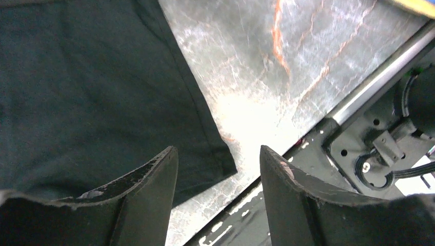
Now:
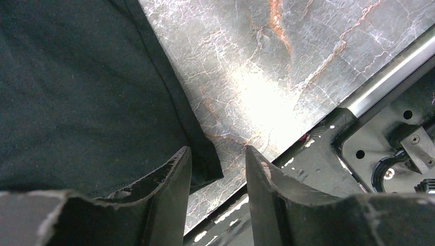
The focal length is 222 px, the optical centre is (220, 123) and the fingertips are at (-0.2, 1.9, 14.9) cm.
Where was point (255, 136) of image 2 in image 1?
[262, 139]
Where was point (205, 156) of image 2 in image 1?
[220, 156]
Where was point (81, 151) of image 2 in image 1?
[117, 151]
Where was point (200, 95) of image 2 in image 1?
[219, 105]
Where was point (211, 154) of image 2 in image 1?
[225, 154]
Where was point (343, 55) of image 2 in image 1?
[328, 77]
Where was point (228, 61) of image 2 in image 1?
[242, 80]
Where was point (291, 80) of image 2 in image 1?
[290, 95]
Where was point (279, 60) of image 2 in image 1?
[280, 80]
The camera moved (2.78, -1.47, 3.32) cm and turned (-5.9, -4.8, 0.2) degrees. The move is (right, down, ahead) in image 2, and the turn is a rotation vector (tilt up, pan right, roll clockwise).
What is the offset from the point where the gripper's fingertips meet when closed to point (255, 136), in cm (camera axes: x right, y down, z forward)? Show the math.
In image 1: (262, 139)
Lens distortion: small
Without the rotation = (262, 139) rotated by (5.9, 4.8, -0.2) degrees = (282, 116)
Disparity in x = 282 - 255 = 27 px
Pixels from centre = 282 - 220 = 62 px
Depth = (focal length * move right - pixels from centre * move ahead) / disparity = (222 * 2.78 - 62 * 3.32) / 27 = (617.16 - 205.84) / 27 = 411.32 / 27 = 15.2 cm
Right of the camera = (x - centre x) * depth / focal length = (255 - 220) * 15.2 / 222 = 2.4 cm
Down from the camera = (y - centre y) * depth / focal length = (136 - 123) * 15.2 / 222 = 0.9 cm
From the fingertips = (right, down, depth) - fingertips = (2.4, 0.9, 15.2) - (-0.2, 1.9, 14.9) = (2.6, -1.0, 0.3) cm
Between the fingers? maybe
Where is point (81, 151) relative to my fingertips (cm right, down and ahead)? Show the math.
In image 1: (117, 151)
Lens distortion: small
Without the rotation = (117, 151) rotated by (5.9, 4.8, -0.2) degrees = (140, 128)
Disparity in x = 140 - 81 = 59 px
Pixels from centre = 140 - 220 = -80 px
Depth = (focal length * move right - pixels from centre * move ahead) / disparity = (222 * 2.78 - (-80) * 3.32) / 59 = (617.16 - (-265.6)) / 59 = 882.76 / 59 = 15.0 cm
Right of the camera = (x - centre x) * depth / focal length = (81 - 220) * 15.0 / 222 = -9.4 cm
Down from the camera = (y - centre y) * depth / focal length = (151 - 123) * 15.0 / 222 = 1.9 cm
From the fingertips = (right, down, depth) - fingertips = (-9.4, 1.9, 15.0) - (-0.2, 1.9, 14.9) = (-9.2, 0.0, 0.1) cm
Between the fingers? no
